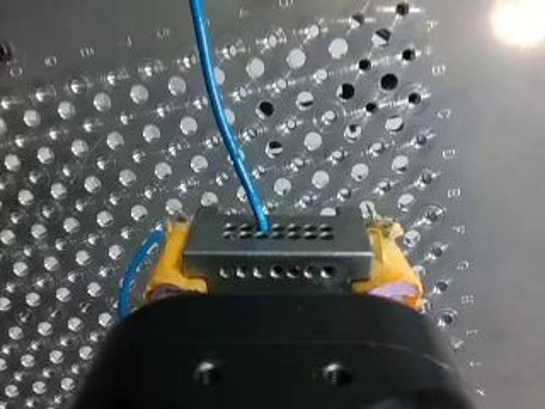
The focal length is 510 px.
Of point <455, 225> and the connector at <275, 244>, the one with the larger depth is point <455, 225>.
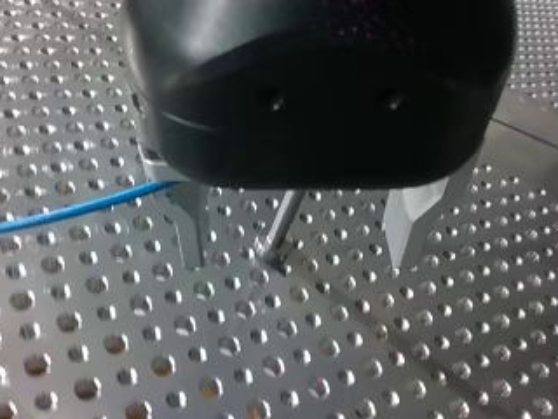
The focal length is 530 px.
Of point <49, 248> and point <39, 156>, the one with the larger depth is point <39, 156>.
